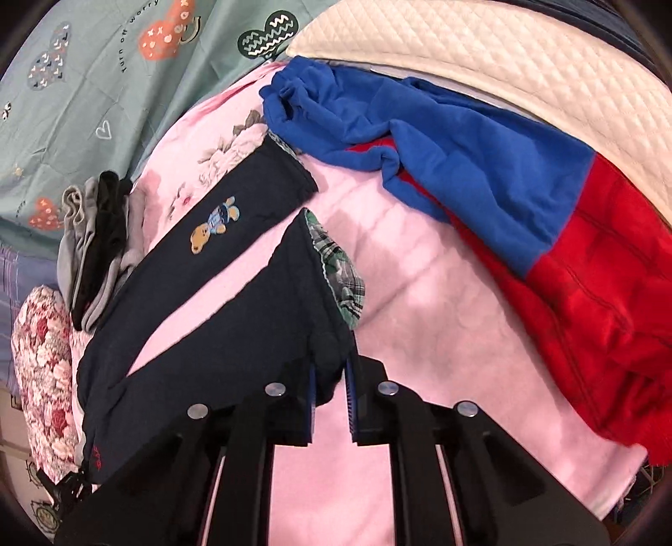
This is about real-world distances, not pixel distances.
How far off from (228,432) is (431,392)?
119mm

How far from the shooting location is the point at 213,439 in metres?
0.06

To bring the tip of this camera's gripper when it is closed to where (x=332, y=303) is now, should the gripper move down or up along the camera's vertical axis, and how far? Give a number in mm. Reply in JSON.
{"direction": "up", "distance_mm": 22}

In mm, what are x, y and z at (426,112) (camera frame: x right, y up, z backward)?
(89, 153, -198)

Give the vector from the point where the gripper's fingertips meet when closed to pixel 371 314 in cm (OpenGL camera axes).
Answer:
(2.6, 0.8, -4.6)

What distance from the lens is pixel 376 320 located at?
17.1 centimetres

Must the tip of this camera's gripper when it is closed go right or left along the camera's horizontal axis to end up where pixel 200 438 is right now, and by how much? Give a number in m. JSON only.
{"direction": "left", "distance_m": 0.037}

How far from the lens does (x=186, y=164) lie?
0.38 metres

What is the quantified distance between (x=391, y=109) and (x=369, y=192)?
4.10 inches

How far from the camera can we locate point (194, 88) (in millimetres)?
390

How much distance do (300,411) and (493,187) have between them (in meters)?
0.20

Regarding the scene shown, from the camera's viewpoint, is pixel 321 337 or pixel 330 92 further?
pixel 330 92

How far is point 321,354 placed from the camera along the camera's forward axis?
11.6 cm

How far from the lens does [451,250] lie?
0.17 m

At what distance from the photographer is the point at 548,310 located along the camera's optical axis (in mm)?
116

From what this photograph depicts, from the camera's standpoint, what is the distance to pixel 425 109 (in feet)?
0.65

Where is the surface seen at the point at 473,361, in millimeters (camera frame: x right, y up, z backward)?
(85, -53, -133)

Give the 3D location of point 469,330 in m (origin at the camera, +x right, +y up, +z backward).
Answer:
(0.085, -0.035, -0.142)

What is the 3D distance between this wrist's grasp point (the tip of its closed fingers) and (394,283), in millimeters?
72

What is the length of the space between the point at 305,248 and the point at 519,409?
162 millimetres

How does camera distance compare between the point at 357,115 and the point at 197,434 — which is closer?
the point at 197,434

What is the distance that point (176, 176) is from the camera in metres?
0.38

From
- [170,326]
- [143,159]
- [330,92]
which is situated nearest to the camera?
[170,326]

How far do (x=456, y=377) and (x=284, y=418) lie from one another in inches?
4.39

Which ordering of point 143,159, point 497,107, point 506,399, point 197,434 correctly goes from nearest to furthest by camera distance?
1. point 197,434
2. point 506,399
3. point 497,107
4. point 143,159

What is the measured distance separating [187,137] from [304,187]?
36.7 cm

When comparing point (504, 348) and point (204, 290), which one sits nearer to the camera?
point (504, 348)
